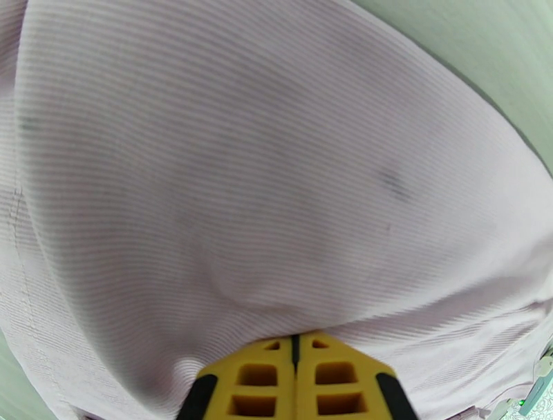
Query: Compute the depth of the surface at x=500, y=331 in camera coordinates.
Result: 13.3 centimeters
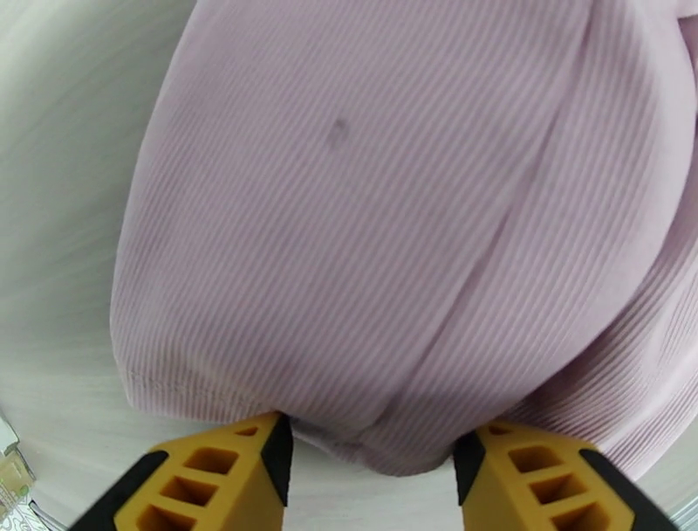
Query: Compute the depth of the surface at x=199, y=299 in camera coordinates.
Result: 7.3 centimeters
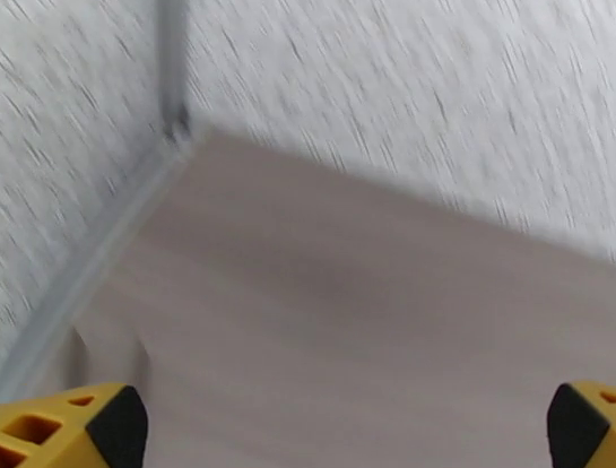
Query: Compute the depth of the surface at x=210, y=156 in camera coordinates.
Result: 53.3 centimeters
